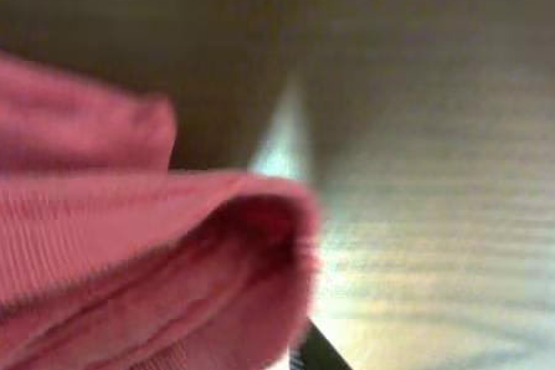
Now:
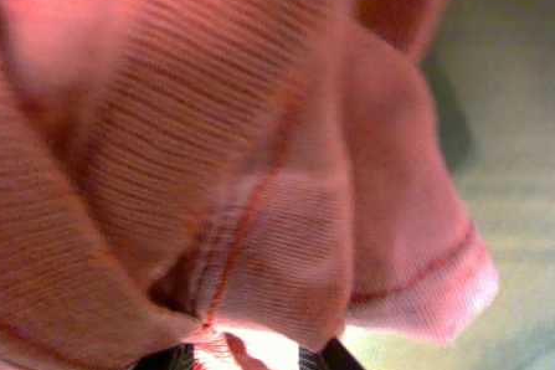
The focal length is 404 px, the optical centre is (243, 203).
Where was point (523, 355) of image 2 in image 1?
out of view
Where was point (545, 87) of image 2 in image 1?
[389, 192]
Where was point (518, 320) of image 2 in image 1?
out of view
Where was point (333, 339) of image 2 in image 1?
on the gripper
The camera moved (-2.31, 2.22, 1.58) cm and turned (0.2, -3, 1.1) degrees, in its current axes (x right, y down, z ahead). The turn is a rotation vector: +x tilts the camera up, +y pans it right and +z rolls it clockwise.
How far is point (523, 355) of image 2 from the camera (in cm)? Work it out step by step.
In image 1: out of view, so can't triangulate
Depth by eye ~ 13.1 cm
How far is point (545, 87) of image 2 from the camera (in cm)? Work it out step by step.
In image 1: (389, 192)
Lens distortion: small
Without the rotation = (389, 192) rotated by (-0.2, 3, -1.1) degrees = (413, 190)
Disparity in x = 413 - 545 = -132 px
Pixels from centre = 413 - 243 = 170 px
Depth = (focal length * move right - pixels from centre * move ahead) / disparity = (404 * (-2.31) - 170 * 1.58) / (-132) = (-933.24 - 268.6) / (-132) = -1201.84 / (-132) = 9.1 cm
